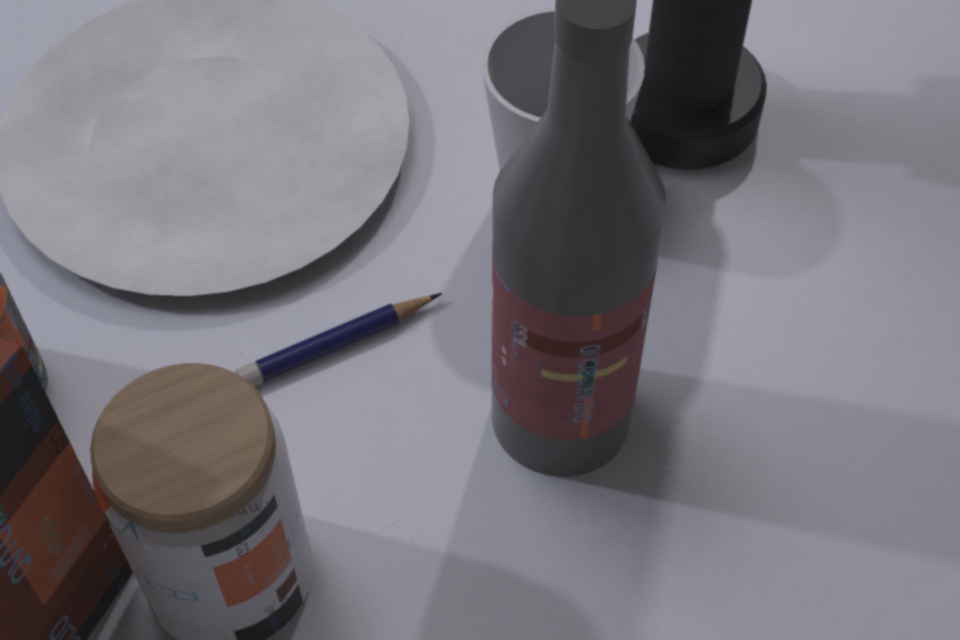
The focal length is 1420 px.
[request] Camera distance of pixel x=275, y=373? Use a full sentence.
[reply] Looking through the camera, pixel x=275, y=373 is about 77.8 centimetres away.
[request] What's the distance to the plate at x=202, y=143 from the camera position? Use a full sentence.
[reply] From the lens, the plate at x=202, y=143 is about 87.8 centimetres away.
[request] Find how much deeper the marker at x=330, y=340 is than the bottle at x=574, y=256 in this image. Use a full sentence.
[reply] Behind the bottle at x=574, y=256, at a greater camera distance, sits the marker at x=330, y=340, by 19.2 centimetres.
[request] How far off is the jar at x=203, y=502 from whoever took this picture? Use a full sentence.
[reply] The camera is separated from the jar at x=203, y=502 by 58.4 centimetres.
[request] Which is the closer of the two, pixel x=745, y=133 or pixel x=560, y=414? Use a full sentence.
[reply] Looking at pixel x=745, y=133 and pixel x=560, y=414, the camera sits closer to pixel x=560, y=414.
